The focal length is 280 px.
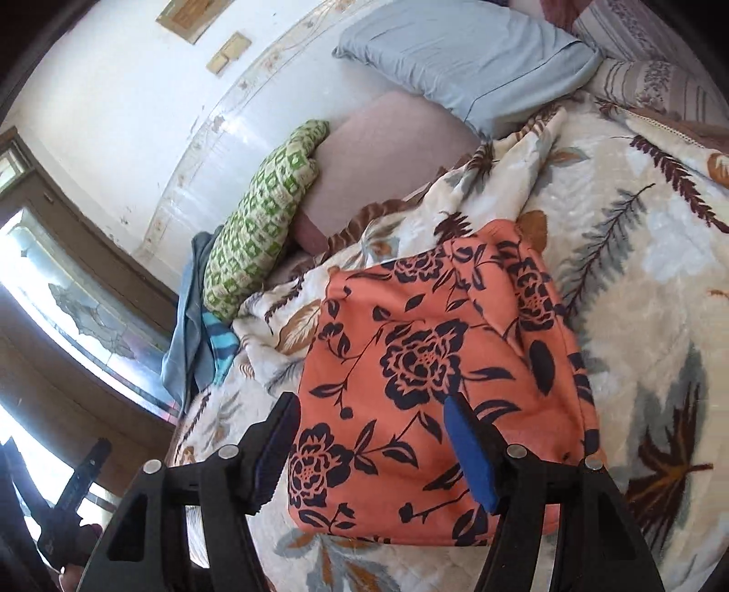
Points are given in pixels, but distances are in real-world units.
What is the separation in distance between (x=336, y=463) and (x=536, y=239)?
281mm

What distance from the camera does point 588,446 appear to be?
92 millimetres

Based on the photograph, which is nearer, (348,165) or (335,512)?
(335,512)

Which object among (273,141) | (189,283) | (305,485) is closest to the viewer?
(305,485)

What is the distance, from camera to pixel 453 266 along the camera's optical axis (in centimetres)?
23.9

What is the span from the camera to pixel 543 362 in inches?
5.45

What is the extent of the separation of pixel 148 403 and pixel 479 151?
1390 mm

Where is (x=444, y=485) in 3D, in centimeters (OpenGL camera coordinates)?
(4.1, -9.2, -13.1)

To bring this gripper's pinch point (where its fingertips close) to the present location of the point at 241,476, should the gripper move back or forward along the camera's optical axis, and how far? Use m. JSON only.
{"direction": "back", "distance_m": 0.062}

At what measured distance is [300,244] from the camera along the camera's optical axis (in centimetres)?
73.4

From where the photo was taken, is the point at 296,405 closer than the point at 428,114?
Yes

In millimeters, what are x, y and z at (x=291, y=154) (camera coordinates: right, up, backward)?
(-173, 371, -529)

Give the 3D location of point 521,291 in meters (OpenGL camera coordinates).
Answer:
(0.109, 0.020, -0.179)

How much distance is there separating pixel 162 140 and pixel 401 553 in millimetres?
1351

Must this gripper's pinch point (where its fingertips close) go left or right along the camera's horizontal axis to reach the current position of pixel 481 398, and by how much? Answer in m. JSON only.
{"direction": "right", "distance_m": 0.058}

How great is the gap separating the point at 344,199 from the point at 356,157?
106 millimetres

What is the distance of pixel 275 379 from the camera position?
1.235 ft

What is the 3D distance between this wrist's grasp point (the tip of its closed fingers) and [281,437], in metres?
0.050

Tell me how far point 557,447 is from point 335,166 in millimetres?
658

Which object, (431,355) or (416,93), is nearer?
(431,355)

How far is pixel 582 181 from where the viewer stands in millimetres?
232

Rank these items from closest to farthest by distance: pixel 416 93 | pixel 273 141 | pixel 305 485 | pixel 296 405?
pixel 296 405 < pixel 305 485 < pixel 416 93 < pixel 273 141

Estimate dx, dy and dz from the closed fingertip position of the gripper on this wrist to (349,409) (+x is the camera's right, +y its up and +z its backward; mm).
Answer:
(-17, -33, -81)

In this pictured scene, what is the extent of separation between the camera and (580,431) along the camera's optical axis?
0.099m

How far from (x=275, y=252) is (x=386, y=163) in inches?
13.84

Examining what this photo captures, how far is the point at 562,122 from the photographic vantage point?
28.5 cm

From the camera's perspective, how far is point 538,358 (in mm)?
143
